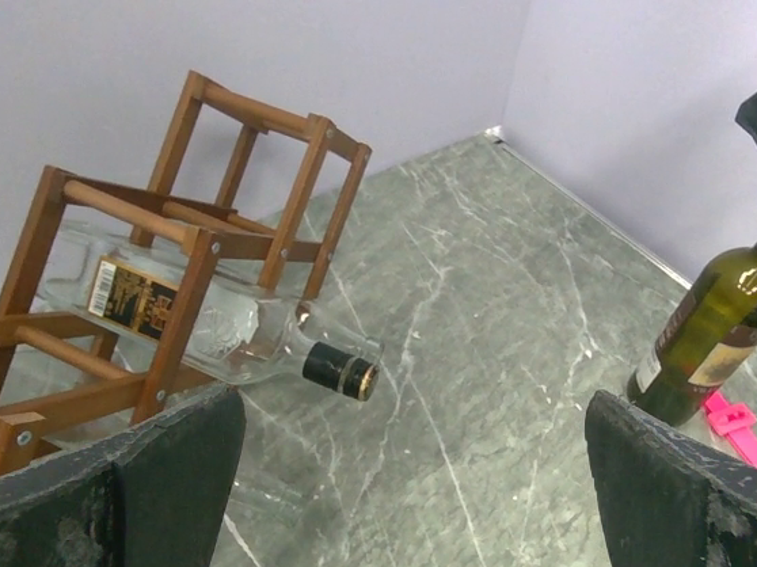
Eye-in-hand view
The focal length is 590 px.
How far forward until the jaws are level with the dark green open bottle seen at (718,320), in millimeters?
237 mm
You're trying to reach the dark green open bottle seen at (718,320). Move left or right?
Right
